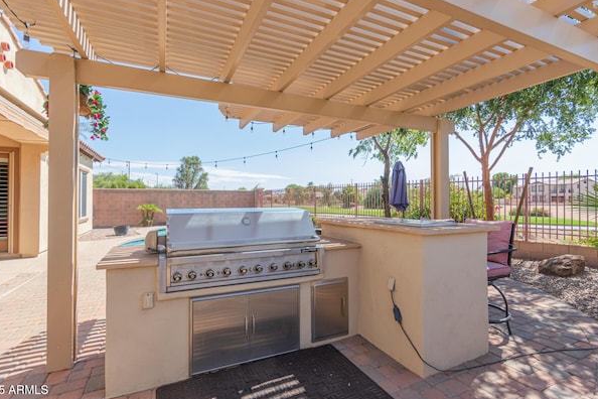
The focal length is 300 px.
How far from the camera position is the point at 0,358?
110 inches

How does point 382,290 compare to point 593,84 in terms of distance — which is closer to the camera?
point 382,290

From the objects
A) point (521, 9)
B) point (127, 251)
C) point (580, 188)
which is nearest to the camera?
point (521, 9)

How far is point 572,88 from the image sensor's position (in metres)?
6.45

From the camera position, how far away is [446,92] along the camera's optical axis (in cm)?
391

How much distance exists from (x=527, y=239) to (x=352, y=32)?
6409 mm

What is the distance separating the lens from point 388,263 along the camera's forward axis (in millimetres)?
2830

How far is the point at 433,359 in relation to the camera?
2.54m

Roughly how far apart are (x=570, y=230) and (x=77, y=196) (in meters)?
8.40

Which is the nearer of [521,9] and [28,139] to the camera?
[521,9]

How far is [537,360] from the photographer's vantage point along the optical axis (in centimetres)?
272

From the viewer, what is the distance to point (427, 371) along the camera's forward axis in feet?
8.19

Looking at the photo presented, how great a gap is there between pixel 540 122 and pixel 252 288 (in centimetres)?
899

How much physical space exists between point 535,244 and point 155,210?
14313mm

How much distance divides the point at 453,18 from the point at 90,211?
13292 millimetres

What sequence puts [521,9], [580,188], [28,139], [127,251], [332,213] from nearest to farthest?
[521,9], [127,251], [580,188], [28,139], [332,213]

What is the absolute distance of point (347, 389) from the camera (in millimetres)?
2345

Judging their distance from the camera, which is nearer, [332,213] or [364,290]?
[364,290]

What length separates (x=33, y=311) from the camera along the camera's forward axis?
391 centimetres

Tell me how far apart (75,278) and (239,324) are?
5.22 ft

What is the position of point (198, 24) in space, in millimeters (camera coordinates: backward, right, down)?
(-2608, -880, -1537)

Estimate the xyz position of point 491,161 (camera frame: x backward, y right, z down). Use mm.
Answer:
(-7900, 5090, -1001)

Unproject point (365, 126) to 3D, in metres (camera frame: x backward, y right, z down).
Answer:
(-5.51, 1.24, -1.35)
